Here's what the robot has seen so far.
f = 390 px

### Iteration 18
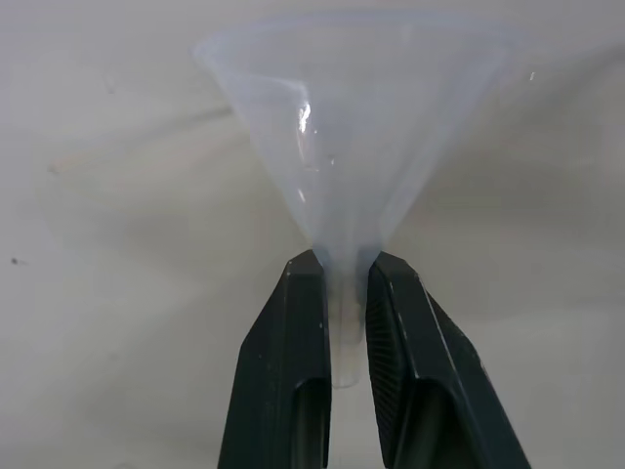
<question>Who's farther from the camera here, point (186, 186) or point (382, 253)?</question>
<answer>point (186, 186)</answer>

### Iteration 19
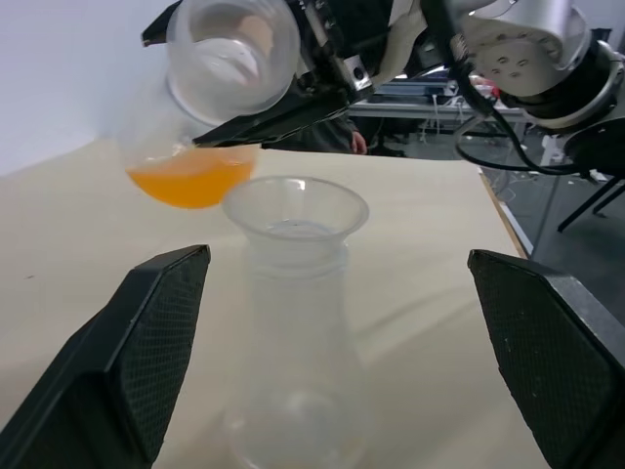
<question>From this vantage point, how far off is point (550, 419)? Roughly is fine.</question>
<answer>approx. 0.07 metres</answer>
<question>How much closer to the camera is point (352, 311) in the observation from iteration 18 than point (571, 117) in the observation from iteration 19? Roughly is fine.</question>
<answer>0.18 metres</answer>
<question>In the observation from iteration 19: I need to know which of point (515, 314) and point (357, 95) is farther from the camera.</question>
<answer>point (357, 95)</answer>

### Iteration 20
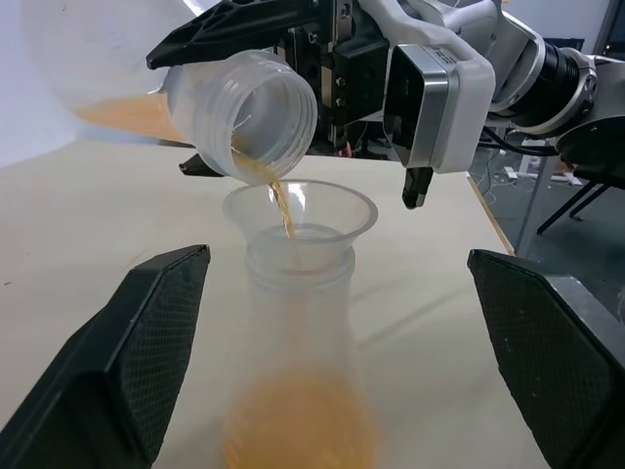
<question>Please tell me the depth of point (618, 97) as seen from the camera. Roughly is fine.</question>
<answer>approx. 0.25 metres</answer>
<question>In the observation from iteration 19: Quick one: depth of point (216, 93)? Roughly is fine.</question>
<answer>approx. 0.17 metres</answer>
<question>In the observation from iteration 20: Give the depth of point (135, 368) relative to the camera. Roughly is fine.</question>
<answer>approx. 0.06 metres</answer>
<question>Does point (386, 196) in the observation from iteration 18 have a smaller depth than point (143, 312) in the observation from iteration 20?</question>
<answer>no</answer>
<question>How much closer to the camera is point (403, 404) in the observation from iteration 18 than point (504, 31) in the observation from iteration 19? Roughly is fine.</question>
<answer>0.15 metres</answer>
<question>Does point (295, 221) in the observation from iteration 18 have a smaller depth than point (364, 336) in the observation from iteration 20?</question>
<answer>yes</answer>
